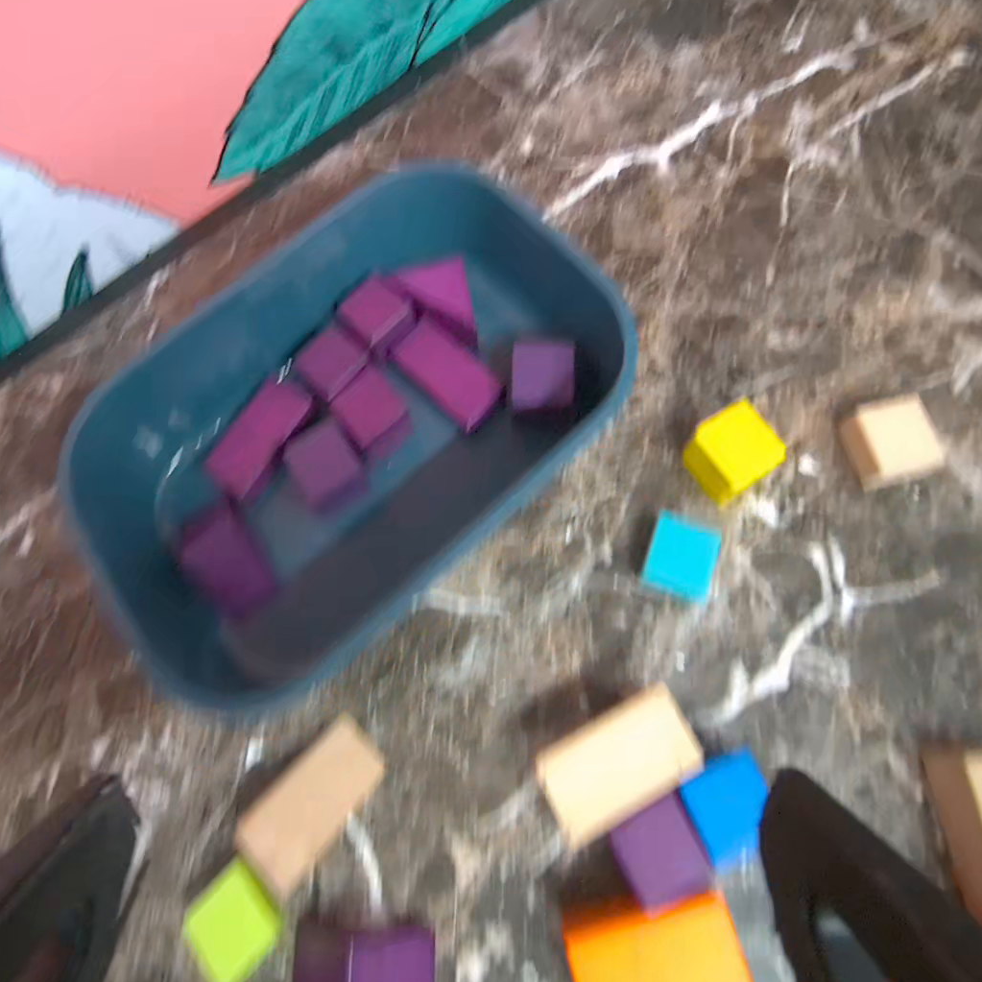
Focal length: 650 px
**The light blue block seen at (686, 545) — how wide is it in reality (millimetres)?**
To grasp the light blue block seen at (686, 545), the gripper must open about 30 mm.

**Given the purple wooden brick seen at (360, 973) and the dark blue storage bin seen at (354, 562), return the one closer to the camera.**
Of the purple wooden brick seen at (360, 973) and the dark blue storage bin seen at (354, 562), the lower depth value goes to the purple wooden brick.

**The light blue block seen at (686, 545) is how far from the camera (millimetres)?**
The distance between the lens and the light blue block seen at (686, 545) is 292 mm.

**Estimate, in the real 3D scene, the distance from the dark blue storage bin seen at (354, 562) to the light blue block seen at (686, 545). In millimetres, please.**
The 3D distance between the dark blue storage bin seen at (354, 562) and the light blue block seen at (686, 545) comes to 156 mm.

